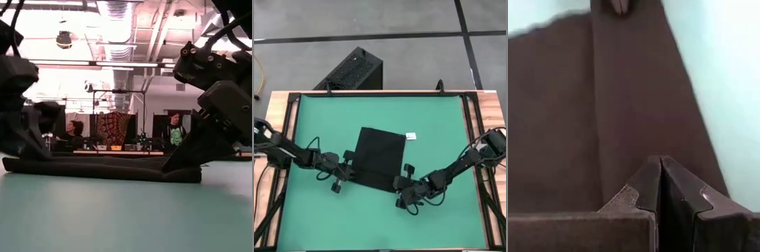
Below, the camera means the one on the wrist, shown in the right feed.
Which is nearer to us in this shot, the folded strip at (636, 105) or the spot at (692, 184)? The spot at (692, 184)
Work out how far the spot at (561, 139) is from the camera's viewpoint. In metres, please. Around 0.194 m
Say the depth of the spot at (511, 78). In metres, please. Around 0.234 m
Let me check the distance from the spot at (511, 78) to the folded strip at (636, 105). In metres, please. Around 0.143 m
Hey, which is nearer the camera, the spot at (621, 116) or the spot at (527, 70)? The spot at (621, 116)
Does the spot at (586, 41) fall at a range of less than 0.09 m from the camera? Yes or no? No
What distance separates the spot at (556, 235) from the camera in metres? Around 0.036 m
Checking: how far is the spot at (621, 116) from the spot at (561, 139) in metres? Around 0.058 m
